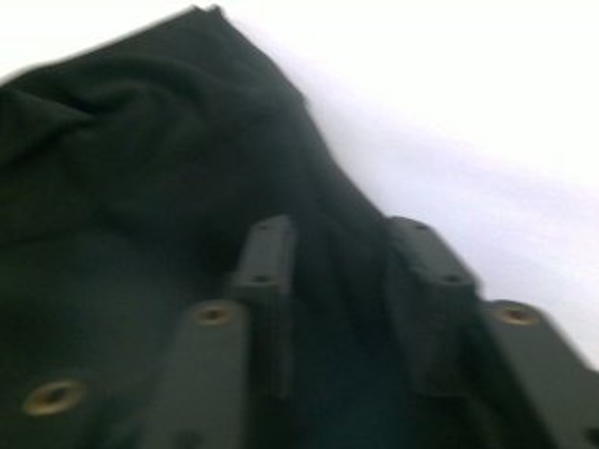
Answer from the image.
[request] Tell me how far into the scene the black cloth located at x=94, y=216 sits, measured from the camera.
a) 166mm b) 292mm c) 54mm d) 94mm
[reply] a) 166mm
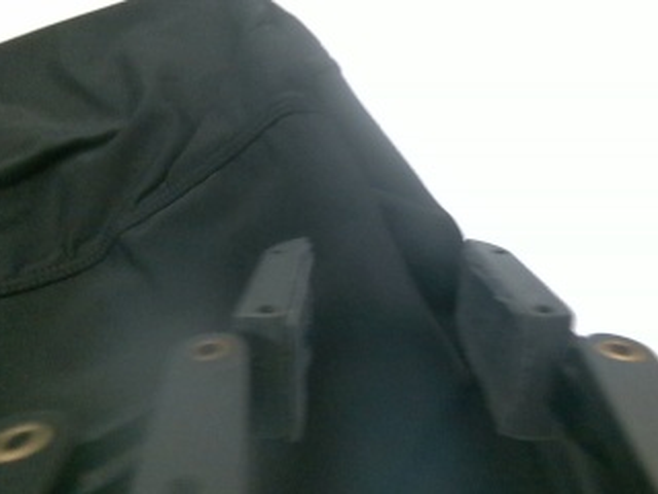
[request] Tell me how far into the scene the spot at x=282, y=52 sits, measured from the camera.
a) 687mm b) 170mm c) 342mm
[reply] b) 170mm
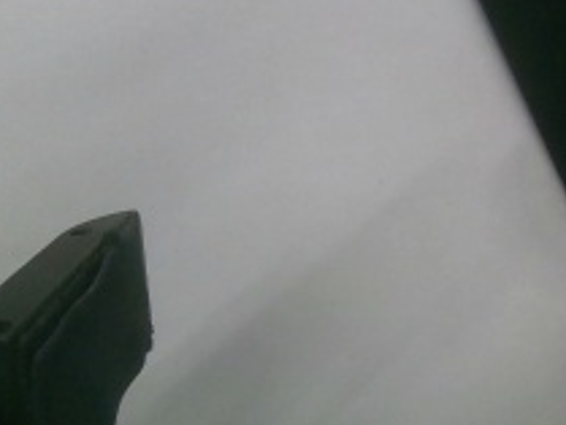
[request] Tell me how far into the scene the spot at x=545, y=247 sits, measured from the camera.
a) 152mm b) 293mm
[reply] a) 152mm
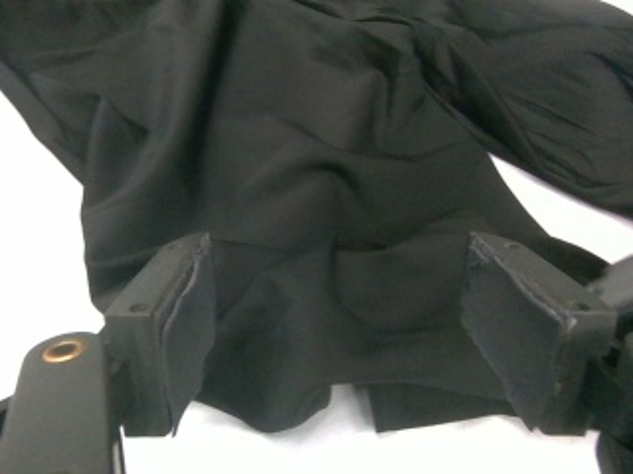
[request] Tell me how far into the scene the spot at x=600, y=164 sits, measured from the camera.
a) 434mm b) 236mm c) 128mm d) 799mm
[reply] b) 236mm
